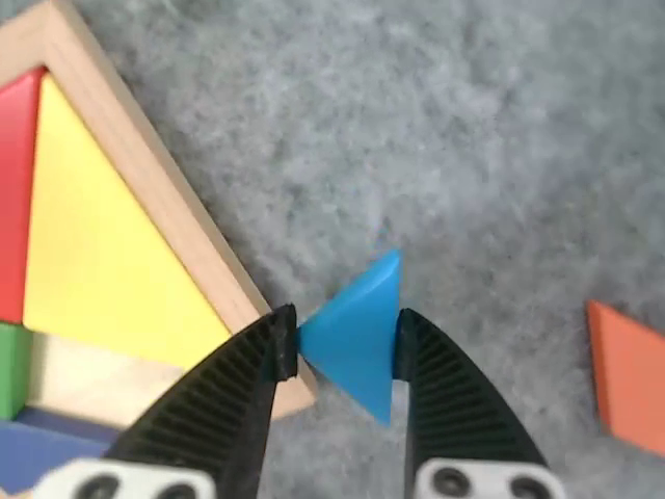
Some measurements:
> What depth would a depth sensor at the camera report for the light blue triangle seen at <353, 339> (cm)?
11.8 centimetres
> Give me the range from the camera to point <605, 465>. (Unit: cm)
16.8 centimetres
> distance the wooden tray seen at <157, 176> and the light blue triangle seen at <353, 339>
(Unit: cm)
6.2 centimetres
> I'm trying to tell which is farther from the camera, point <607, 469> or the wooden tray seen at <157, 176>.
Point <607, 469>
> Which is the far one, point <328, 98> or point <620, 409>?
Point <620, 409>
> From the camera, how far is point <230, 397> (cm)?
9.2 centimetres
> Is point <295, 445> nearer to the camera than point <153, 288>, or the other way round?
Point <153, 288>
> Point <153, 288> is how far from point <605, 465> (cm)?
16.5 centimetres
